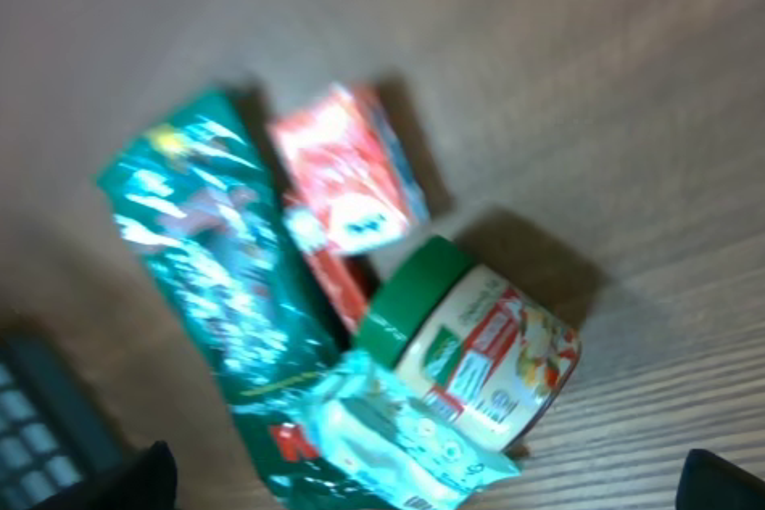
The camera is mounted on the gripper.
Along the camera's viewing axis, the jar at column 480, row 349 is 8 inches out.
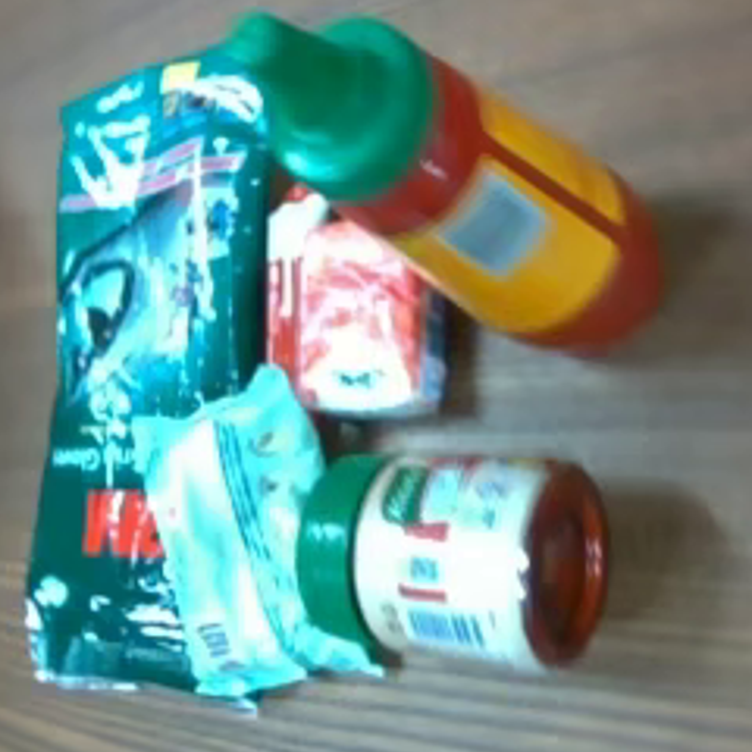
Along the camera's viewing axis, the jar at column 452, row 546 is 12 inches out.
